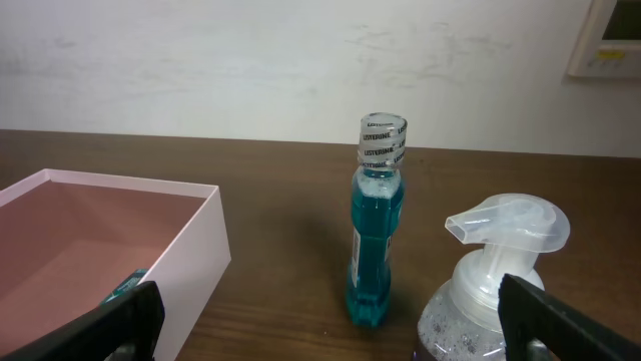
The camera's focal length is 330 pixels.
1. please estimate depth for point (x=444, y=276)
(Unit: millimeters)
332
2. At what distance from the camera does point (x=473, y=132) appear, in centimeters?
58.2
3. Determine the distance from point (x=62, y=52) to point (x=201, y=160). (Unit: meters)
0.340
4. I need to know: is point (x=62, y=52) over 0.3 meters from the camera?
yes
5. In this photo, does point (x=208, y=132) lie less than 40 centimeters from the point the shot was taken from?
no
